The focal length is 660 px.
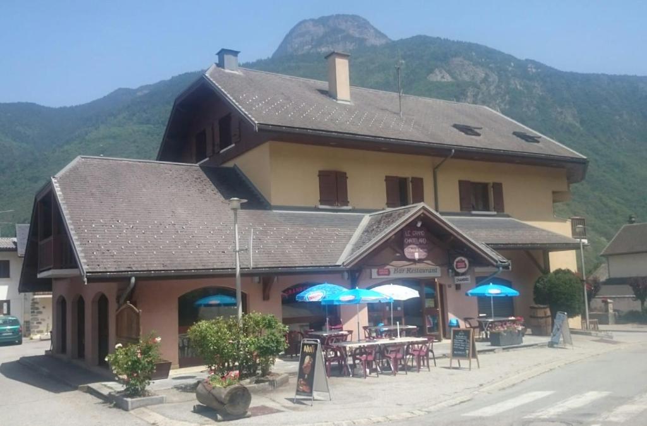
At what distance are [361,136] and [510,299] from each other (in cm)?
975

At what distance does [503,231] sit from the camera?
25312mm

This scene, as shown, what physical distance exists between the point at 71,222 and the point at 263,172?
7.04 m

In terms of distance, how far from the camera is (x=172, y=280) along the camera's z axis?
1722 centimetres

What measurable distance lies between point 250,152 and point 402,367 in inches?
375

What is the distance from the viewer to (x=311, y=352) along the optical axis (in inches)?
504

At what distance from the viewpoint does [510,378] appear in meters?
15.0

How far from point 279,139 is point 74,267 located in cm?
755

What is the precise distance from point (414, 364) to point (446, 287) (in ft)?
16.9

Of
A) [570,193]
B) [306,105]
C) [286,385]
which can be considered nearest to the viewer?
[286,385]

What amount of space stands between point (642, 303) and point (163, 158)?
29.3 m

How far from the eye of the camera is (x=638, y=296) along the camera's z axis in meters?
40.6

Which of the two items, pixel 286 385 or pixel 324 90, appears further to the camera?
pixel 324 90

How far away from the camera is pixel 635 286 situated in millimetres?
40656

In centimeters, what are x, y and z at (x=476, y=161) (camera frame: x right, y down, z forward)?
(612, -206, 2664)

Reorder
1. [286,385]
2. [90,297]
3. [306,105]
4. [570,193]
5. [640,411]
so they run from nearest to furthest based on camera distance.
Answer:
[640,411] < [286,385] < [90,297] < [306,105] < [570,193]

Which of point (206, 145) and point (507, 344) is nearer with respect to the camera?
point (507, 344)

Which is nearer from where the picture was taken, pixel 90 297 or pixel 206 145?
pixel 90 297

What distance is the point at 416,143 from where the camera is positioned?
77.8 ft

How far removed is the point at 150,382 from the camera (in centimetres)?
1333

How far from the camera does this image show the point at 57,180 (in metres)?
18.4

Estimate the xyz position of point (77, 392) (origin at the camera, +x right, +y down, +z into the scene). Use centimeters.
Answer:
(-562, 410, 1516)

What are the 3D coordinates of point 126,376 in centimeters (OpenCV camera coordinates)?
(-384, 319, 1298)
